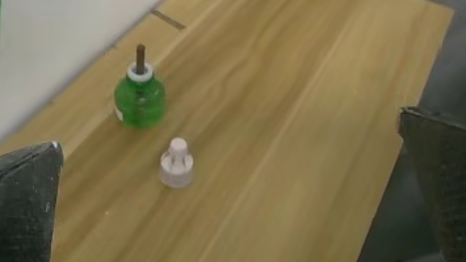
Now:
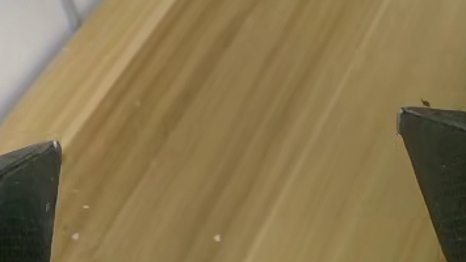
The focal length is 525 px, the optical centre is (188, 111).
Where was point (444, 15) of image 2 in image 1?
[279, 232]
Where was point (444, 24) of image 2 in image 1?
[278, 241]
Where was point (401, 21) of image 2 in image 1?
[242, 234]
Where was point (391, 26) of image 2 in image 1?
[233, 239]
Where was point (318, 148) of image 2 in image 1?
out of view
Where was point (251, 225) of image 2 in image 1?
out of view
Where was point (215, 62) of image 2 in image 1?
[67, 257]
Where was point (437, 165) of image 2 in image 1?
on the gripper
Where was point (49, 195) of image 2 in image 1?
on the gripper
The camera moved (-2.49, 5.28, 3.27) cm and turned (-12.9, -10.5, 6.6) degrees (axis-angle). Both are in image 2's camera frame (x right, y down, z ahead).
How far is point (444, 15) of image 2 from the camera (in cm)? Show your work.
Same point in image 1: (279, 232)
Lens distortion: small
Without the rotation = (279, 232) rotated by (12.9, 10.5, -6.6) degrees = (386, 98)
Shift in y = 98 - 15 = 83 px
Pixels from centre = 98 - 111 = -13 px
Depth = (focal length * move down - pixels from centre * move ahead) / shift = (525 * 5.28 - (-13) * 3.27) / 83 = (2772 - (-42.51)) / 83 = 2814.51 / 83 = 33.9 cm
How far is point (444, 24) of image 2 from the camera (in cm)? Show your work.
Same point in image 1: (278, 241)
Lens distortion: small
Without the rotation = (278, 241) rotated by (12.9, 10.5, -6.6) degrees = (386, 107)
Shift in y = 107 - 24 = 83 px
Pixels from centre = 107 - 111 = -4 px
Depth = (focal length * move down - pixels from centre * move ahead) / shift = (525 * 5.28 - (-4) * 3.27) / 83 = (2772 - (-13.08)) / 83 = 2785.08 / 83 = 33.6 cm
